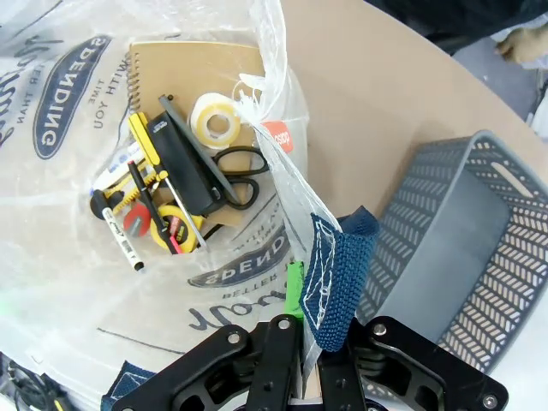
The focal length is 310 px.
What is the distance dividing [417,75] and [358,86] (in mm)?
67

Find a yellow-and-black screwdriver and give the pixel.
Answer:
(147,141)

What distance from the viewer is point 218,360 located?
3.32 inches

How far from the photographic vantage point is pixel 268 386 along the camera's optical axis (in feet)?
0.244

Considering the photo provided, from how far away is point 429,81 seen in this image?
27.1cm

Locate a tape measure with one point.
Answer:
[172,229]

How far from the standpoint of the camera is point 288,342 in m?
0.091

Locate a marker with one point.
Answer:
(121, 235)

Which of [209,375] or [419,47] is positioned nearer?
[209,375]

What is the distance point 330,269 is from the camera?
81mm

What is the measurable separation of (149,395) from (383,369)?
0.072m

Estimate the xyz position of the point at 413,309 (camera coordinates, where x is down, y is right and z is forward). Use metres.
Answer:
(0.106, 0.161, 0.312)

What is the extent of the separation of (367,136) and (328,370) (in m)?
0.249

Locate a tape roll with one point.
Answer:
(215, 120)

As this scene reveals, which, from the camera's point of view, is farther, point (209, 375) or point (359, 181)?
point (359, 181)

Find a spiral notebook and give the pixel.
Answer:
(198, 69)

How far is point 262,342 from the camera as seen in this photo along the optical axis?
0.096 m

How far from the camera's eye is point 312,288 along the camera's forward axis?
91 mm

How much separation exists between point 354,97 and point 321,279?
0.243 m

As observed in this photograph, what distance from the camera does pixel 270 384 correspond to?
0.074m

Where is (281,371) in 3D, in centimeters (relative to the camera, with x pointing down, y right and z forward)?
(4.3, 0.3, 7.8)
